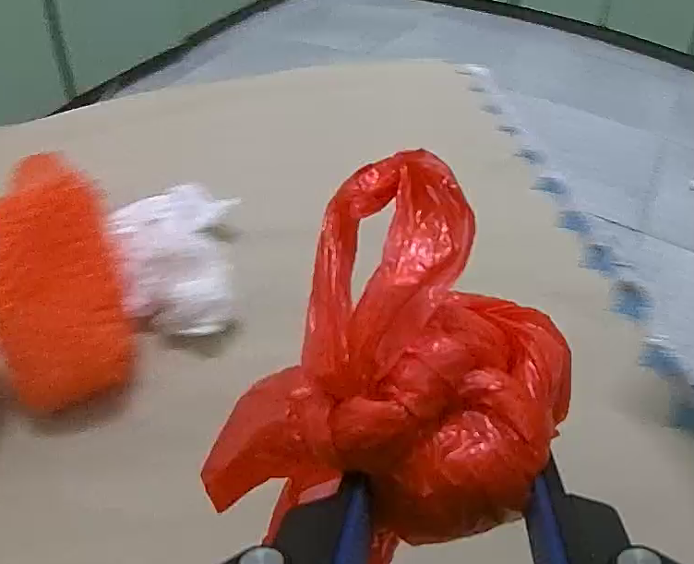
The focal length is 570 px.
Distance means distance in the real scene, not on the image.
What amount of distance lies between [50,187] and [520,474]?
259mm

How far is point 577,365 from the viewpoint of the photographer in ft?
0.835

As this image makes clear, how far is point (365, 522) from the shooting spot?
96 mm

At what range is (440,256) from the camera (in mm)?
114

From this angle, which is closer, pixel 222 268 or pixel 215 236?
pixel 222 268

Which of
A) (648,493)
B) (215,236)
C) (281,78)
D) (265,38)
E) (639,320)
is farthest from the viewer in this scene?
(265,38)

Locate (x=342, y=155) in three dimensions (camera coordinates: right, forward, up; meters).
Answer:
(-0.004, 0.393, 0.089)

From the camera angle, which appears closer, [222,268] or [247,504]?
[247,504]

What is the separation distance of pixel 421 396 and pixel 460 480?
17 millimetres

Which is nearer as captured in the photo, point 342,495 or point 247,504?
point 342,495

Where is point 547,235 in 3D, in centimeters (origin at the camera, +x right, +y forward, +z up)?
(11.7, 31.9, 2.8)

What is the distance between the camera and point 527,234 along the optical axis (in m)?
0.322

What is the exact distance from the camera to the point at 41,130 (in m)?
0.480

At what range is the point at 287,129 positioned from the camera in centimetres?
42.4

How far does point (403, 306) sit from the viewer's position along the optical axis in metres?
0.109

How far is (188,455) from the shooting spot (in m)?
0.238

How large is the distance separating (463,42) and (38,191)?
1.861 metres

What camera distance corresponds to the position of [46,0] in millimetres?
1328

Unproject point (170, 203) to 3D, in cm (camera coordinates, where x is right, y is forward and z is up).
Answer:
(-10.4, 31.8, 4.6)

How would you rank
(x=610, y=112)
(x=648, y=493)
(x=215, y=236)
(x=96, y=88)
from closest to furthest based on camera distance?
(x=648, y=493), (x=215, y=236), (x=610, y=112), (x=96, y=88)

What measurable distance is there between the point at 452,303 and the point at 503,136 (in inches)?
12.46

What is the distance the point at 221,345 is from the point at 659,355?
22.2 cm

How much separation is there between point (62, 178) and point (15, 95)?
4.871 ft
